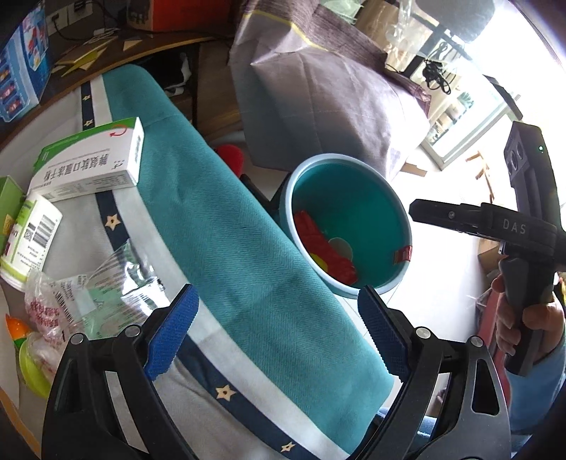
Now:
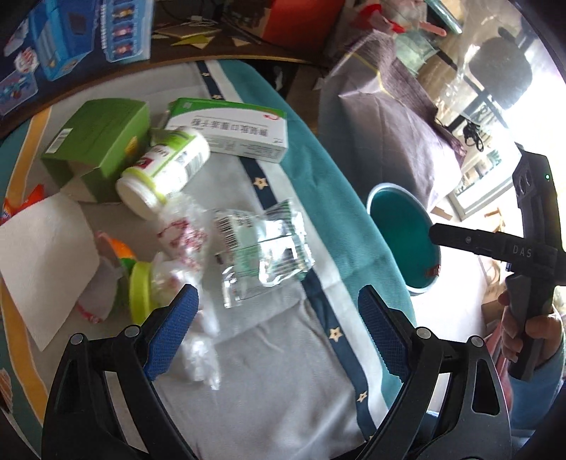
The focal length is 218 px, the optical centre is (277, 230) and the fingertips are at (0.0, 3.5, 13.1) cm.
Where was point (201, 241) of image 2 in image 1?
[52, 317]
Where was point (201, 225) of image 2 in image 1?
[47, 302]
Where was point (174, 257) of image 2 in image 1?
[41, 335]
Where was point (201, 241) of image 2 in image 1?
[52, 316]
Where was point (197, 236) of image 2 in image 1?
[47, 313]
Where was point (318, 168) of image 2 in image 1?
[187, 174]
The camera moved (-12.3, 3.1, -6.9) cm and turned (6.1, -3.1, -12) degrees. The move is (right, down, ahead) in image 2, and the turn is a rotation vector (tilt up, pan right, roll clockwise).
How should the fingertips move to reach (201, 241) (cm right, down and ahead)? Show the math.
In image 1: (52, 317)
Lens distortion: too large to triangulate
Estimated depth: about 16.0 cm
Right of the camera: about -5.8 cm
Down from the camera: about 0.8 cm
Offset = (right, down, depth) - fingertips = (-5.8, 0.8, 16.0) - (0.0, 3.5, 13.1) = (-5.8, -2.7, 2.9) cm
Is that point where the fingertips would close? no
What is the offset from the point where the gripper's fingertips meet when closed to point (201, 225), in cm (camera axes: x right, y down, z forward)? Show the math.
In image 1: (47, 302)
Lens distortion: too large to triangulate
Estimated depth: about 16.1 cm
Right of the camera: about -5.9 cm
Down from the camera: about -0.4 cm
Offset = (right, down, depth) - fingertips = (-5.9, -0.4, 16.1) - (0.0, 3.5, 13.1) = (-5.9, -3.9, 3.0) cm
Is that point where the fingertips would close? no
